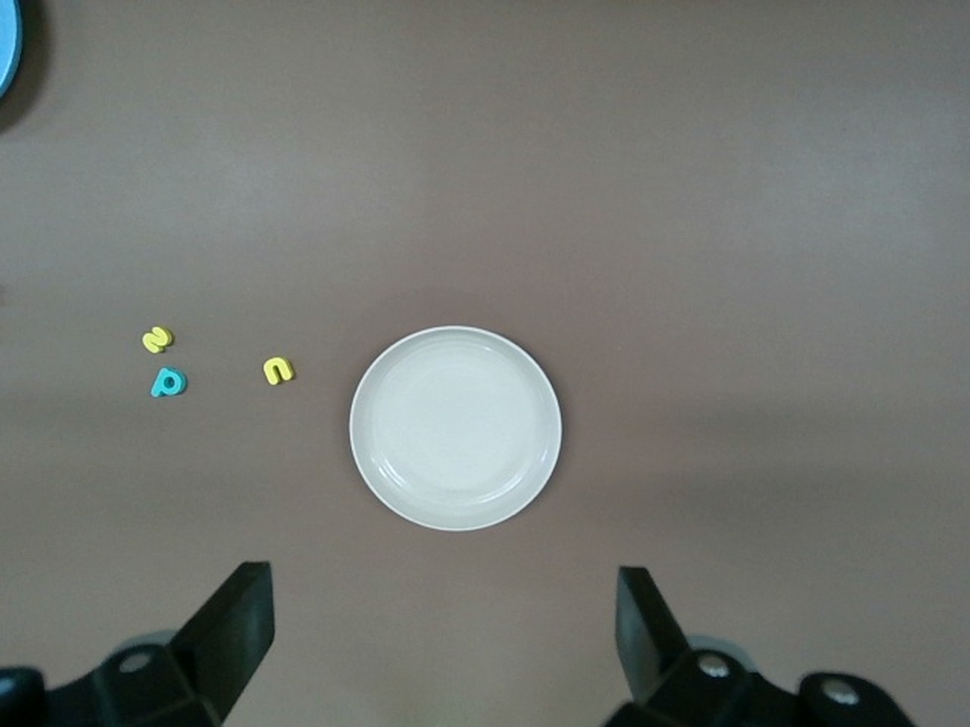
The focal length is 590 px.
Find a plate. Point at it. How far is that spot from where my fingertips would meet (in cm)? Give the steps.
Where the fingertips would meet: at (450, 579), depth ≈ 16.4 cm
Plate: at (456, 423), depth ≈ 56.7 cm
Ahead = object depth - fingertip depth = 56.7 - 16.4 = 40.3 cm
Right of the fingertips ≈ -2.0 cm
Down from the fingertips ≈ -0.4 cm
Straight-line distance = √(ahead² + right² + down²) = √(40.3² + (-2.0)² + (-0.4)²) = 40.4 cm
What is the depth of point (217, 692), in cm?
11.9
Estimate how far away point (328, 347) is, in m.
0.565
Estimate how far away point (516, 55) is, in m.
0.518
